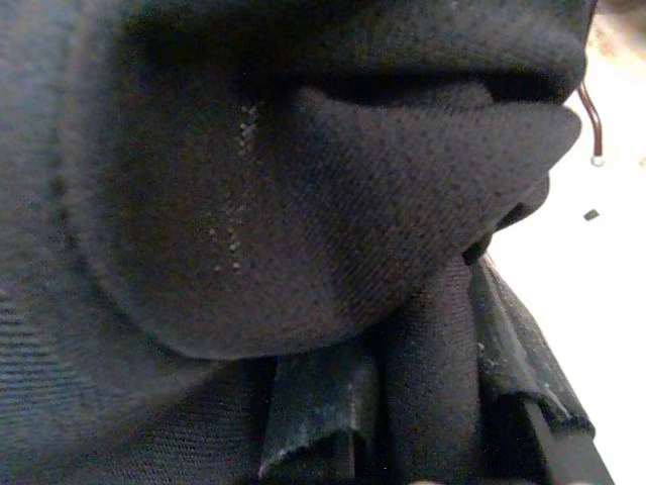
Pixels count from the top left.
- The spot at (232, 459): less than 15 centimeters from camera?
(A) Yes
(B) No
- (A)
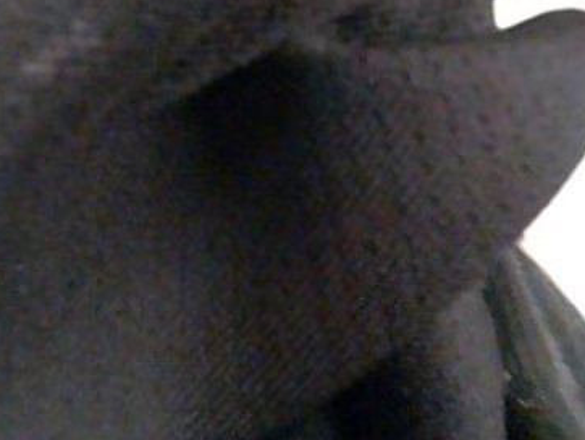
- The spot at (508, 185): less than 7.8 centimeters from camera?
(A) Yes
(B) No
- (A)
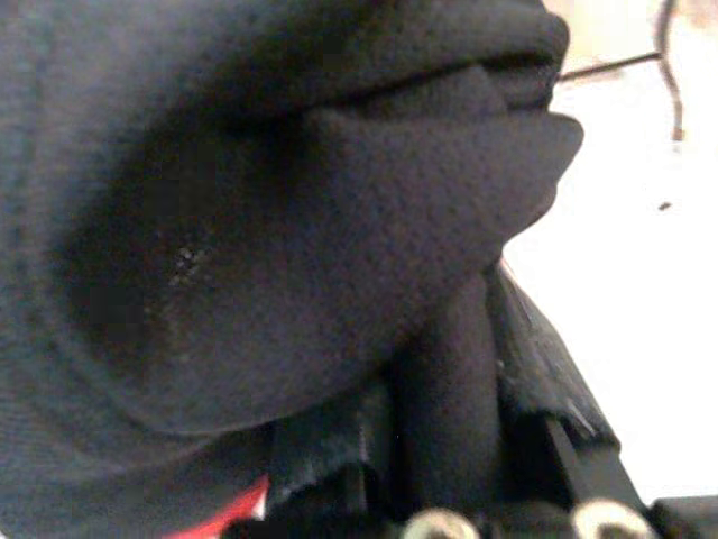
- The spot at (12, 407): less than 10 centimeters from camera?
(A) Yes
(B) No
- (A)
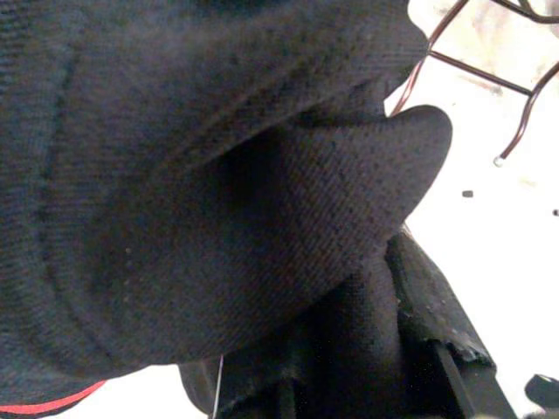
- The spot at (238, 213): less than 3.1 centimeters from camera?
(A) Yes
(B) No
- (B)
